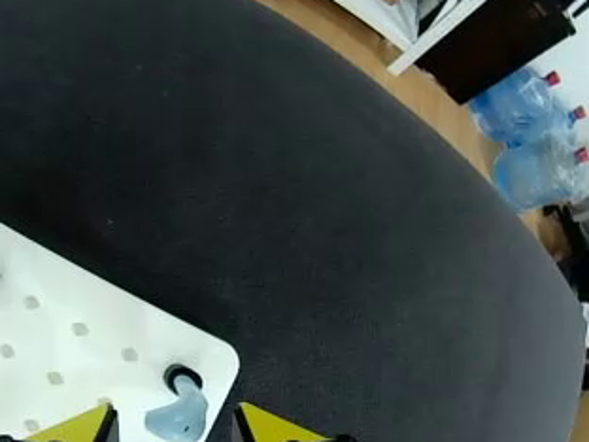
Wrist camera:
the light blue earbud at (170, 422) distance from lens = 3.7 inches
pixel (155, 40) vs pixel (523, 272) nearer = Pixel (155, 40)
pixel (134, 50) vs pixel (380, 206) farther = Pixel (380, 206)
closer: pixel (125, 63) or pixel (423, 248) = Pixel (125, 63)
